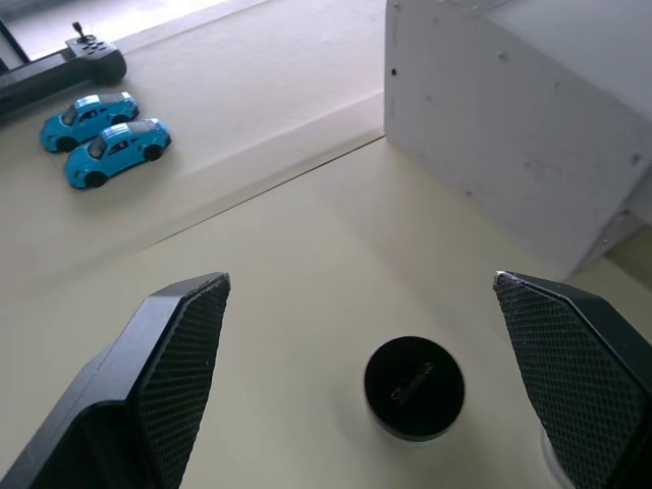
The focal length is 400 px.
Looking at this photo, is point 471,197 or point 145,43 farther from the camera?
point 145,43

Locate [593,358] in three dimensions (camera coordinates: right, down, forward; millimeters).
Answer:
(45, 19, 66)

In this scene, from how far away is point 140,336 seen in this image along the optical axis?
67mm

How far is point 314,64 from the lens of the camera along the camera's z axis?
1.465ft

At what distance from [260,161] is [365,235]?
127mm

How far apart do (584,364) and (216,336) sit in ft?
0.241

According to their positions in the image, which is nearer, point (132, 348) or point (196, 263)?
point (132, 348)

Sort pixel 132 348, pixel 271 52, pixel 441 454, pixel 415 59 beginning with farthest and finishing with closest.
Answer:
1. pixel 271 52
2. pixel 415 59
3. pixel 441 454
4. pixel 132 348

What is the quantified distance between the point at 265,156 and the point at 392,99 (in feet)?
0.401

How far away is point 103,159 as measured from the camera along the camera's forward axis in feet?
1.165

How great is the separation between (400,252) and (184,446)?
22.8cm

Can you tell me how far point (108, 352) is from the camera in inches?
2.54

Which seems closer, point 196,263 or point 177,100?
point 196,263

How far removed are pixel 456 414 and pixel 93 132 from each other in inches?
16.08

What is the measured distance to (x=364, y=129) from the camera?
37.2 cm

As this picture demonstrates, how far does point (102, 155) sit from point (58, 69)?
0.537ft

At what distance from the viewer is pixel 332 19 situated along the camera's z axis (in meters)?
0.505

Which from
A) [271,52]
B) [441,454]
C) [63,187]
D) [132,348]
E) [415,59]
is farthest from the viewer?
[271,52]

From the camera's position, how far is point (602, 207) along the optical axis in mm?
208

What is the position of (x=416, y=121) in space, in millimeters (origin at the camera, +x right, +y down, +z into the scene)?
(70, -94, 309)

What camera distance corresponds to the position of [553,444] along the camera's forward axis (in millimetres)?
77

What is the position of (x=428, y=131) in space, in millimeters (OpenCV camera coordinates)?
(78, -84, 303)

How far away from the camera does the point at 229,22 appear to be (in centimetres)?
53.2
